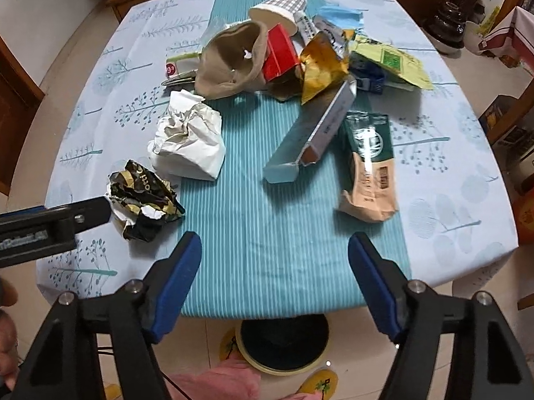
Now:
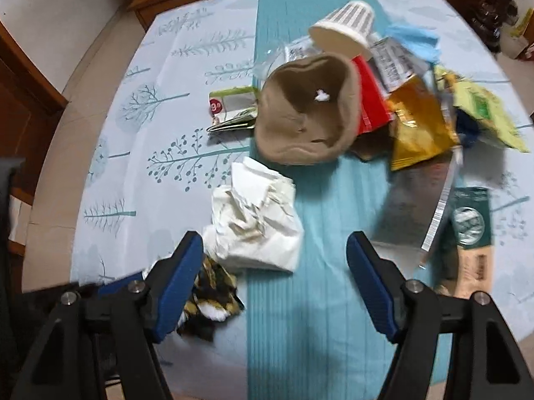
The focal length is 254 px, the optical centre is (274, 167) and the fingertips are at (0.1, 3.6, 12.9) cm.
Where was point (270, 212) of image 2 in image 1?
[194, 121]
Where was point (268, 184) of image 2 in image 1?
[195, 104]
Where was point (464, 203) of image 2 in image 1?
[362, 125]
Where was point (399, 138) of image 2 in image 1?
[305, 79]
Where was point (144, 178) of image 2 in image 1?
[111, 125]
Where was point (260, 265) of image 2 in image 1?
[187, 167]
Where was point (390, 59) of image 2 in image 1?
[313, 30]
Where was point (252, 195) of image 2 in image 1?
[181, 107]
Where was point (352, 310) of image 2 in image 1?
[264, 214]
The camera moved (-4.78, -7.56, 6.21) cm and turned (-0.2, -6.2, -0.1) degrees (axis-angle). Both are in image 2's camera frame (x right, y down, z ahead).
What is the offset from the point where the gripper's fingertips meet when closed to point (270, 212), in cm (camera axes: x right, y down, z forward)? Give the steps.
Match in image 1: (194, 121)
Lens distortion: small
With the camera's turn undone = (194, 121) rotated by (0.2, 6.2, 0.1) degrees = (223, 121)
Disparity in y = 121 − 212 = -91 px
Pixels from centre = 121 − 167 = -46 px
Depth = (focal length × move down − pixels from centre × move ahead) / disparity = (254 × (-7.56) − (-46) × 6.21) / (-91) = (-1920.24 − (-285.66)) / (-91) = -1634.58 / (-91) = 18.0 cm
Right of the camera = (x − centre x) × depth / focal length = (270 − 274) × 18.0 / 254 = -0.3 cm
Down from the camera = (y − centre y) × depth / focal length = (212 − 167) × 18.0 / 254 = 3.2 cm
From the fingertips = (right, down, depth) − fingertips = (-0.3, 3.2, 18.0) − (0.1, 3.6, 12.9) = (-0.4, -0.4, 5.1) cm
Between the fingers? no
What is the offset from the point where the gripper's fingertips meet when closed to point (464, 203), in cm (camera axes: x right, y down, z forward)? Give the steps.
Match in image 1: (362, 125)
Lens distortion: too large to triangulate
Estimated depth ≈ 17.1 cm
Right of the camera ≈ 16.1 cm
Down from the camera ≈ 3.0 cm
From the fingertips = (right, down, depth) − fingertips = (16.1, 3.0, 17.1) − (0.1, 3.6, 12.9) = (16.0, -0.6, 4.2) cm
Between the fingers? no
